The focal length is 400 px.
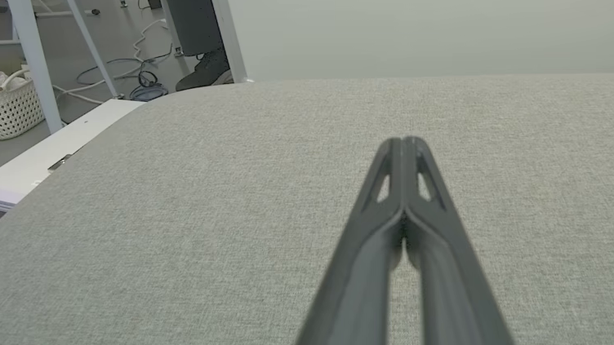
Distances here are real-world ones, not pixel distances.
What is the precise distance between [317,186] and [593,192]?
20.3 centimetres

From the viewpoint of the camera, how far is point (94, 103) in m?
1.452

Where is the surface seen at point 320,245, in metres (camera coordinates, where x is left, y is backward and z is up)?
(-0.010, -0.270, -0.047)

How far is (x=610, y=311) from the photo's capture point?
0.635 feet

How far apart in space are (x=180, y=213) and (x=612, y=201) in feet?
1.021

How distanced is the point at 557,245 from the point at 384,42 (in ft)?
1.752

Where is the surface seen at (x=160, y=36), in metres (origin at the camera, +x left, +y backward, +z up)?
(0.696, -1.999, 0.658)

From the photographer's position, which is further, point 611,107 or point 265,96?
point 265,96

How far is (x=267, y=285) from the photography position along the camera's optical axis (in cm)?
25.8

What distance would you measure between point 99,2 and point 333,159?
284.0cm

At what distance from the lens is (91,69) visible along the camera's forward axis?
68.32 inches

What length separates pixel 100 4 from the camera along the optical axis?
2.566 meters

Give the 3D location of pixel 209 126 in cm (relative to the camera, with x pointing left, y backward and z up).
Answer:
(9.7, -42.8, 4.9)

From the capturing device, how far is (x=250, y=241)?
0.287 metres

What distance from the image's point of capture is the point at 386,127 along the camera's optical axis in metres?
0.359

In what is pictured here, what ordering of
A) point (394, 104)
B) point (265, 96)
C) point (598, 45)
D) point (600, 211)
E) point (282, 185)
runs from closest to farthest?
point (600, 211)
point (282, 185)
point (394, 104)
point (265, 96)
point (598, 45)

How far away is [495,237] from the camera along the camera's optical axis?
0.243 m

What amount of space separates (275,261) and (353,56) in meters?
0.532

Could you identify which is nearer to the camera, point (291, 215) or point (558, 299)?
point (558, 299)

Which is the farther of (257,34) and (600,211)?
(257,34)

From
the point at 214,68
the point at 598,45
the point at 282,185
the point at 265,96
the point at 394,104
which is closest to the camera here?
the point at 282,185

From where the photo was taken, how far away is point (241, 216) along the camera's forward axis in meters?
0.307

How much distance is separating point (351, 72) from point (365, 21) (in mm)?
105
